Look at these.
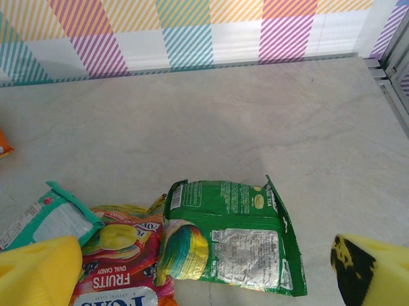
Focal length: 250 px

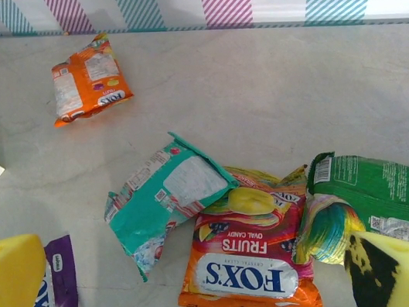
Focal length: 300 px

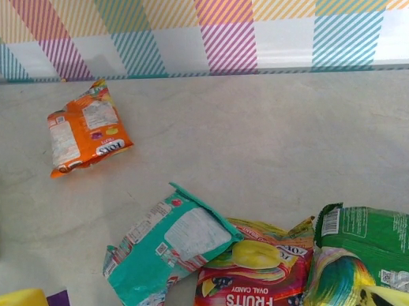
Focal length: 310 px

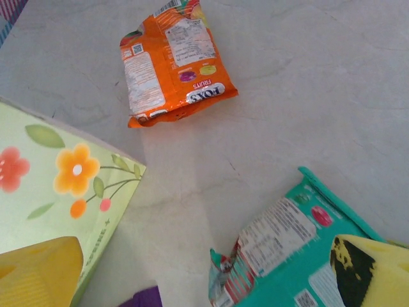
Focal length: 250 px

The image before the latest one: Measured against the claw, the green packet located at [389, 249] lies right.
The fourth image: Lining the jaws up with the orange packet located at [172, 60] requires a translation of three centimetres to the left and four centimetres up.
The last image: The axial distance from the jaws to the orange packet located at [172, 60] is twenty-two centimetres.
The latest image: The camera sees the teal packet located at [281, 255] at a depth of nineteen centimetres.
